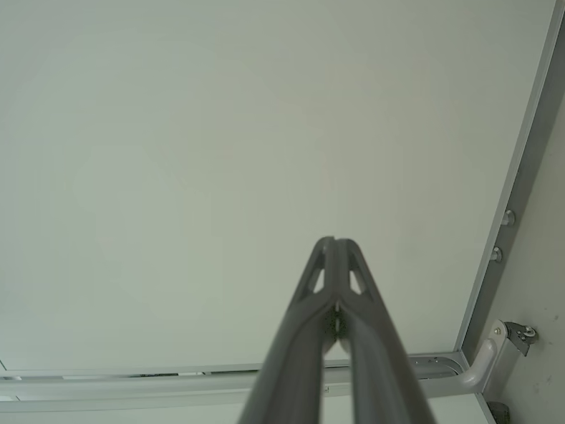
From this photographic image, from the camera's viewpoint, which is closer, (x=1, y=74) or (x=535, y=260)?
(x=1, y=74)

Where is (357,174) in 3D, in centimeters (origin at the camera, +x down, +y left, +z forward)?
(-7.0, -14.2, 65.1)

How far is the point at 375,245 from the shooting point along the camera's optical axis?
72.3 cm

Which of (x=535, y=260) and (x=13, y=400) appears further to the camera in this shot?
(x=13, y=400)

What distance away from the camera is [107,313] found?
2.620 ft

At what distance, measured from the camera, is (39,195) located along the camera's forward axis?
26.44 inches

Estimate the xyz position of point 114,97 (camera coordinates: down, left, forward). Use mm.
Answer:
(-182, 266, 593)

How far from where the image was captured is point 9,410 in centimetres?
78.7

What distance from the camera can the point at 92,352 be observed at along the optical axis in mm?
857

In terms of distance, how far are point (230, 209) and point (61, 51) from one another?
0.357m

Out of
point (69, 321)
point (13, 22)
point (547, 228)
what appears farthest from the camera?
point (69, 321)

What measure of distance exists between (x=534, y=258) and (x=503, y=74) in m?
0.379

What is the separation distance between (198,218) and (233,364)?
0.414 m

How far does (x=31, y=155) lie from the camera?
636 millimetres

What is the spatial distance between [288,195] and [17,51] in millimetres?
471

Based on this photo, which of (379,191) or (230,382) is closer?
(379,191)

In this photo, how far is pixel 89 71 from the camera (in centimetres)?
57.4

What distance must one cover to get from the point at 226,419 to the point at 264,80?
678 millimetres

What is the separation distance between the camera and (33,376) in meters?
0.888

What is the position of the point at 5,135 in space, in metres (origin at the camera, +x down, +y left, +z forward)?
(-0.125, 0.454, 0.621)

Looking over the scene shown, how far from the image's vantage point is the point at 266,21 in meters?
0.541

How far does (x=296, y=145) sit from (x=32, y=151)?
0.444 m

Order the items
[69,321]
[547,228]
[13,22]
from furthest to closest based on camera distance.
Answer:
[69,321] > [547,228] > [13,22]
